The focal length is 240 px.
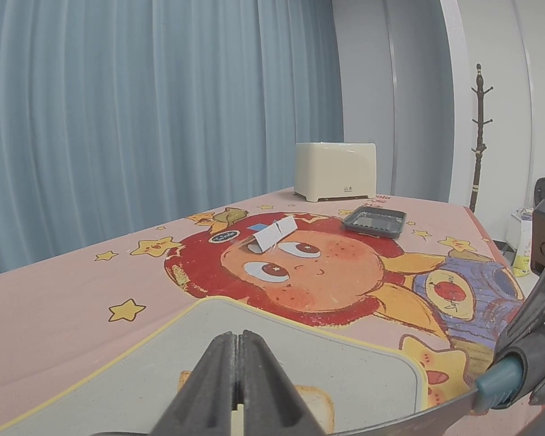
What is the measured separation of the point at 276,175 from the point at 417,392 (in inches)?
62.82

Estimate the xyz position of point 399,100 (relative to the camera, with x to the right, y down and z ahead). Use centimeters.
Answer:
(144.8, -128.1, 233.8)

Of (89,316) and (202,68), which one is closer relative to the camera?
(89,316)

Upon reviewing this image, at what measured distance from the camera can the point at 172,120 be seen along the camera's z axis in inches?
37.49

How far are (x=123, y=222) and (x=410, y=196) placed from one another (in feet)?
9.23

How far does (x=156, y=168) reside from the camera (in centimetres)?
90.6

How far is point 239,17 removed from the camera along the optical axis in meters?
1.13

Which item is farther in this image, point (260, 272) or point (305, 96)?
point (305, 96)

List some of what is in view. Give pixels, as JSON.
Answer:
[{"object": "toast", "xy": [316, 407]}]

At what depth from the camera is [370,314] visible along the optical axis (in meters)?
0.20

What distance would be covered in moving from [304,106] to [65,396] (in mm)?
2111

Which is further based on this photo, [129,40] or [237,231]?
[129,40]

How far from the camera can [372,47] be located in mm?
2275

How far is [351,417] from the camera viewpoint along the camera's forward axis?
108 mm

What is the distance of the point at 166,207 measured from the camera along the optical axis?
0.96 meters

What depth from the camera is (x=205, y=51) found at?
1.01 m

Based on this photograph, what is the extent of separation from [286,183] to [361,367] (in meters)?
1.67

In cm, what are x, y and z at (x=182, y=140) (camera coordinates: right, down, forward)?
(-41.2, -36.9, 101.8)
